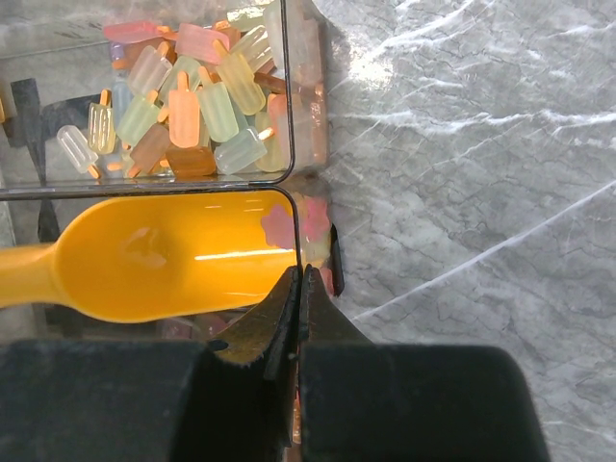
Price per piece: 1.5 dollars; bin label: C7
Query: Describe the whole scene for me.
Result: A dark gripper comes in from the bottom of the view, over the edge of some clear plastic bins. One bin holds many small pastel pieces shaped like ice pops, and an orange scoop lies in the bin next to it. To the right is a bare grey marbled surface with white veins.
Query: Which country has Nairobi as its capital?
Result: Kenya
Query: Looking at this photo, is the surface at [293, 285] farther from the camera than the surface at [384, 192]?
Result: no
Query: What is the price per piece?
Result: 1.5 dollars
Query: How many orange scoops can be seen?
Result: There is one orange scoop.
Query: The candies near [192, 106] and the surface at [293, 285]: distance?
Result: 0.110 m
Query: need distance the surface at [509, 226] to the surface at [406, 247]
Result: 0.048 m
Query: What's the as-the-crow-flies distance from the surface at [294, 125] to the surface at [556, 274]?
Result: 0.137 m
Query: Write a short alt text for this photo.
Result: A gripper reaches toward clear bins on a marbled surface, one holding an orange scoop and another holding small popsicle-shaped pieces.
